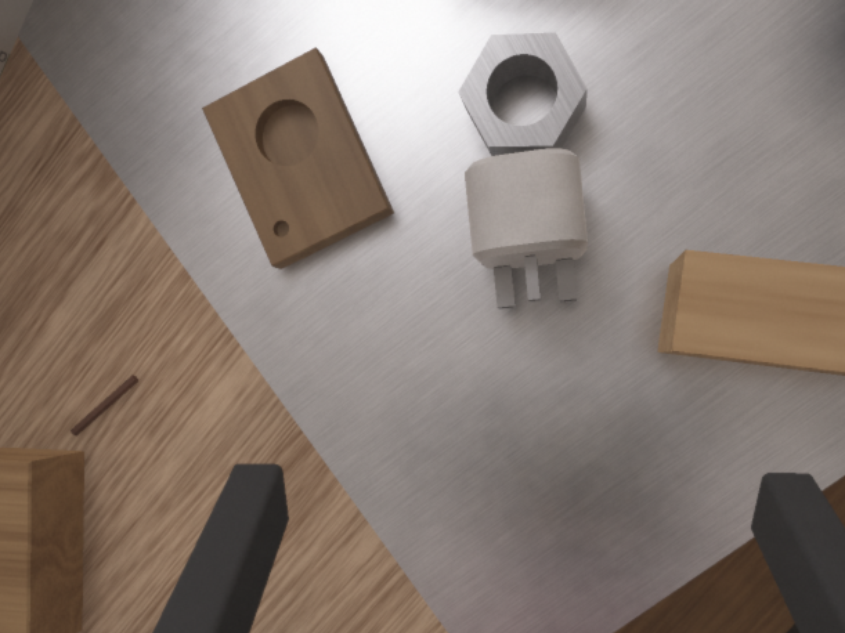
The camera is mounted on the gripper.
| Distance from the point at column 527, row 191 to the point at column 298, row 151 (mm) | 102 |
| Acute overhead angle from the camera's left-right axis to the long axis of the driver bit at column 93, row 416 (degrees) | 39 |
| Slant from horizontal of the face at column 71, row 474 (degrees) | 90 |
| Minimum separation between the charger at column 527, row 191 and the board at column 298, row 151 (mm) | 32 |
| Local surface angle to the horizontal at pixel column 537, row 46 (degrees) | 0 |
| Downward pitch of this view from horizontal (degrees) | 78 |
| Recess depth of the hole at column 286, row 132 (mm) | 7 |
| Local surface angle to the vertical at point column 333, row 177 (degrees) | 90 |
